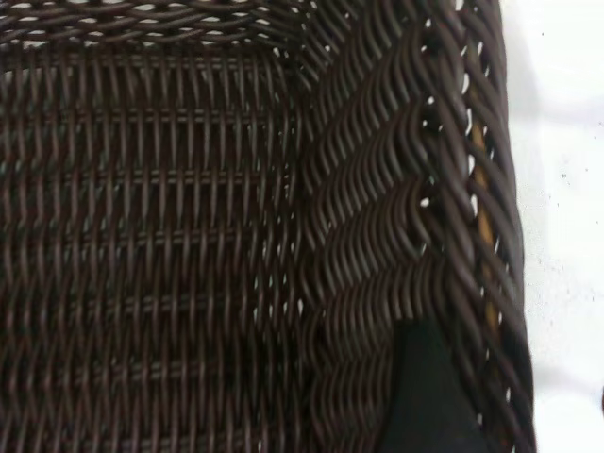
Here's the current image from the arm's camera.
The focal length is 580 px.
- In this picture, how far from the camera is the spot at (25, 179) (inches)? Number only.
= 8.5
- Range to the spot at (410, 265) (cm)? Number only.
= 15.0
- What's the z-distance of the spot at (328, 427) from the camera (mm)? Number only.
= 194
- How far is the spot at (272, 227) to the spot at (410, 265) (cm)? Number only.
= 8.0
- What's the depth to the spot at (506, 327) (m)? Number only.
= 0.125
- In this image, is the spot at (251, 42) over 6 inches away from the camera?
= yes
